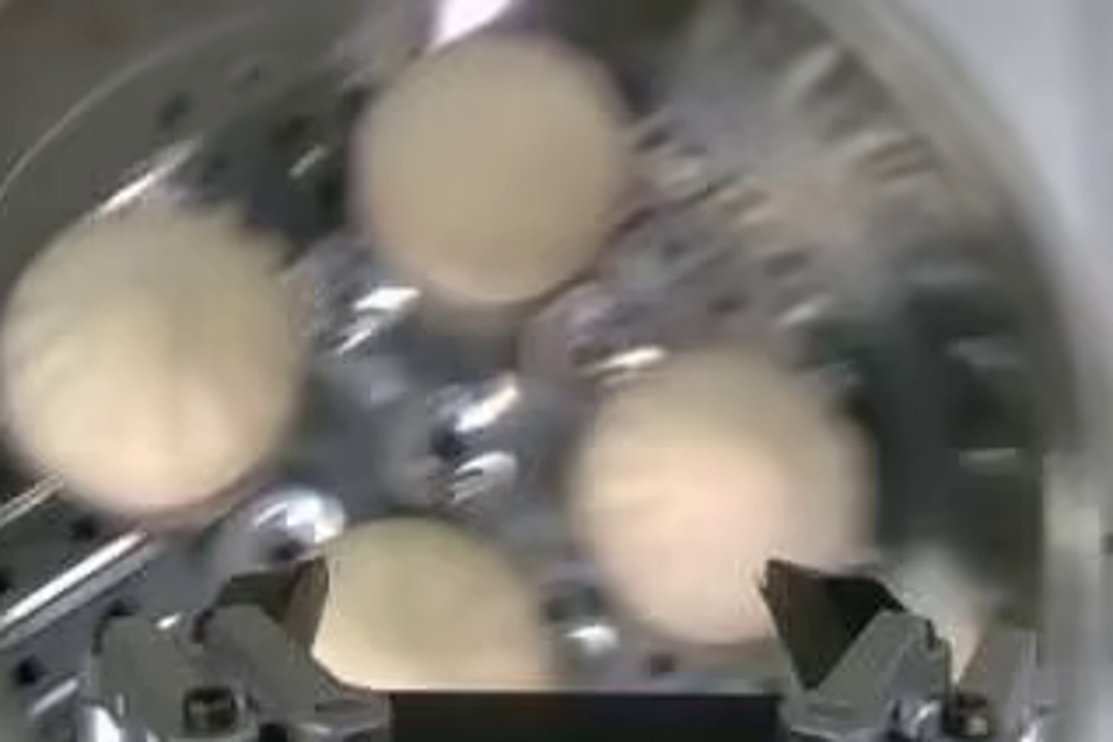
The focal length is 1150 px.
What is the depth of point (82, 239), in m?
0.283
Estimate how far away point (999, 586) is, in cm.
26.0
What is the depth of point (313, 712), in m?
0.148
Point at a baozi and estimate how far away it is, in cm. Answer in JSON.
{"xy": [722, 484], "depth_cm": 27.3}
